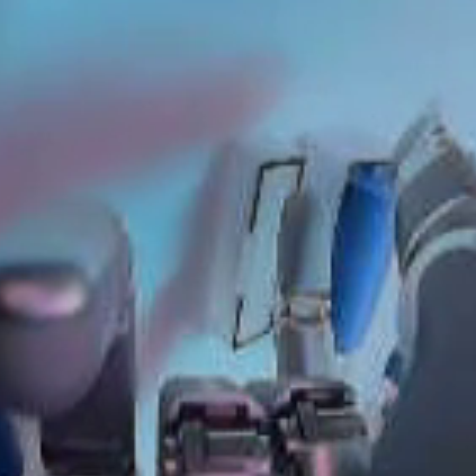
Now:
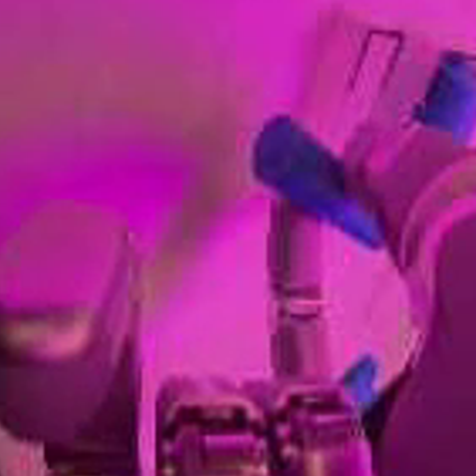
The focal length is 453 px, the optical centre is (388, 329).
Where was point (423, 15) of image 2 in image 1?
[331, 130]
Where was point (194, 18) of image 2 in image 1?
[73, 206]
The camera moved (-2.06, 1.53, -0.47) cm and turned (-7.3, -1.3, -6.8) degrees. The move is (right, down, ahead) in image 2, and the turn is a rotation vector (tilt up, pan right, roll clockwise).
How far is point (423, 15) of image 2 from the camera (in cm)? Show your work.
Same point in image 1: (331, 130)
Lens distortion: too large to triangulate
Estimated depth ≈ 15.0 cm
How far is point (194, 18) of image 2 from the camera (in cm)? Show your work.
Same point in image 1: (73, 206)
Lens distortion: too large to triangulate
Estimated depth ≈ 8.7 cm
